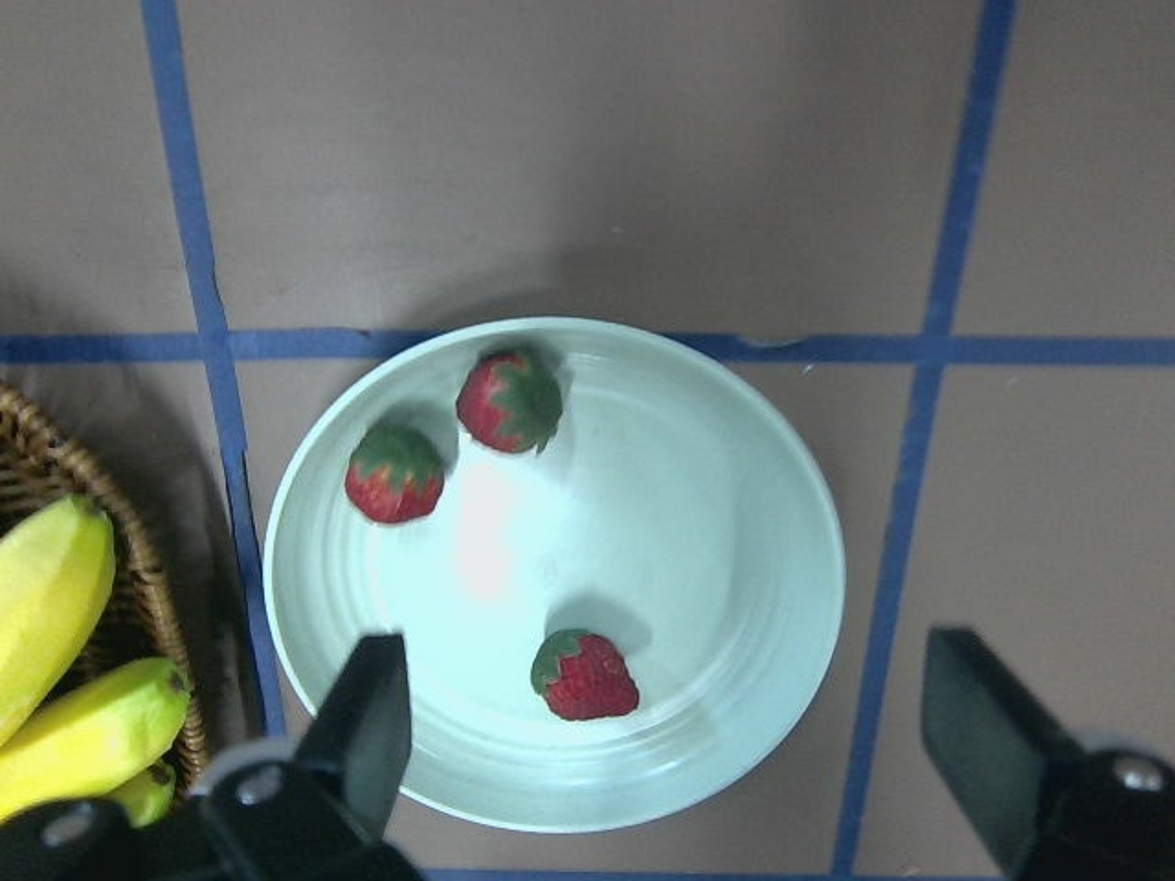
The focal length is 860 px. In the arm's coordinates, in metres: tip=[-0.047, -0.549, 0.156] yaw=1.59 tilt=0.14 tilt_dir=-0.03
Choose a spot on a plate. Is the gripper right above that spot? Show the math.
Plate: at (671, 527)
Spot straight below the gripper: (647, 421)
Gap right in the image ≈ 0.008 m
Gap up in the image ≈ -0.040 m
Image right, in the arm's axes = (cos(yaw), sin(yaw)) = (cos(1.59), sin(1.59)) = (-0.019, 1.000)
Image up, in the arm's axes = (-sin(yaw), cos(yaw)) = (-1.000, -0.019)
Move = gap right · image right + gap up · image up = 0.008 · (-0.019, 1.000) + (-0.040) · (-1.000, -0.019) = (0.040, 0.009) m
Target = tip + move = (-0.047, -0.549) + (0.040, 0.009) = (-0.007, -0.540) m
Distance to move = √(0.040² + 0.009²) = 0.041 m
Lined up (within 0.02 m)? 0.041 ≥ 0.02, so no
